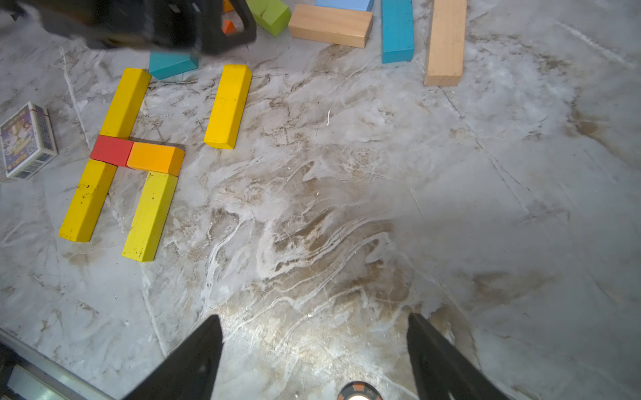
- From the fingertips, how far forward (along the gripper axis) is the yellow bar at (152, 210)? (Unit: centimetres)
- 14.5 cm.
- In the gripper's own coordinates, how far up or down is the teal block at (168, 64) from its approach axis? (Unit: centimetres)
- Up: 10.3 cm.
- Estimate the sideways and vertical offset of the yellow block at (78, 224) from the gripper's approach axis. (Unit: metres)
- Left: 0.274 m, then down: 0.051 m.
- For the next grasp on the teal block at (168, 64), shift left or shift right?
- Left.
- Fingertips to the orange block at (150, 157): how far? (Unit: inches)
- 10.4 in.
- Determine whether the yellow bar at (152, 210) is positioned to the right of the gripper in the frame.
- No.
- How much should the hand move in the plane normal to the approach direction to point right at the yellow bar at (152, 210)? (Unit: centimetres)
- Left: 17.6 cm, then down: 2.9 cm.
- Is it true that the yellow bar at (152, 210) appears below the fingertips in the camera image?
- No.
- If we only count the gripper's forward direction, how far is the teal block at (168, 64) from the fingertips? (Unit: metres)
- 0.257 m.
